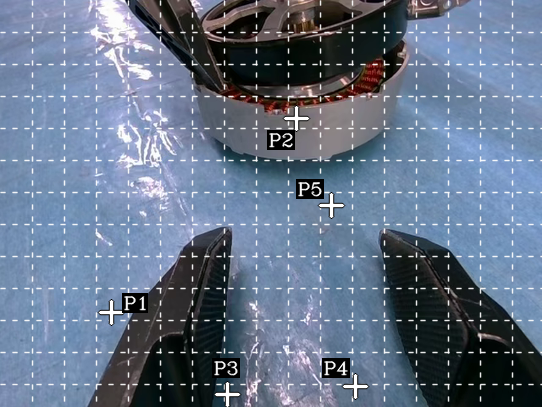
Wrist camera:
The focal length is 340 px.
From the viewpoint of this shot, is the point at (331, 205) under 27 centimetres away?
yes
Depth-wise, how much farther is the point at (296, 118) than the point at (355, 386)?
2.9 centimetres
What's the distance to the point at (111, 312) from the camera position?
10.5 centimetres
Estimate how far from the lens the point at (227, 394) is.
8.8 centimetres
